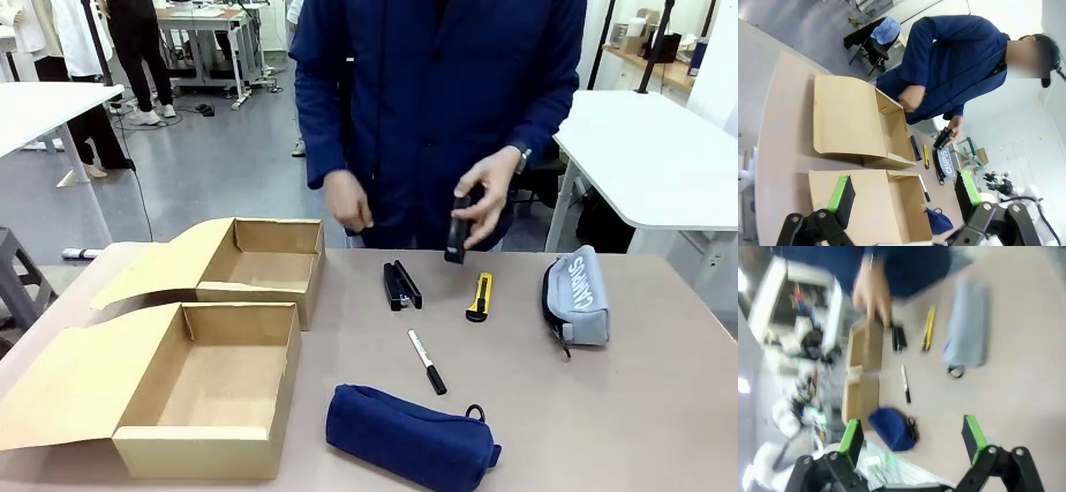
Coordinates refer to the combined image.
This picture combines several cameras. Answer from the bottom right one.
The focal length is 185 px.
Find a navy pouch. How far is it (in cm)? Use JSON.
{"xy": [892, 428], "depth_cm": 59.3}
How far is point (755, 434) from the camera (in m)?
4.08
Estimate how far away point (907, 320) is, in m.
0.67
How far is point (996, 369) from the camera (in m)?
0.36
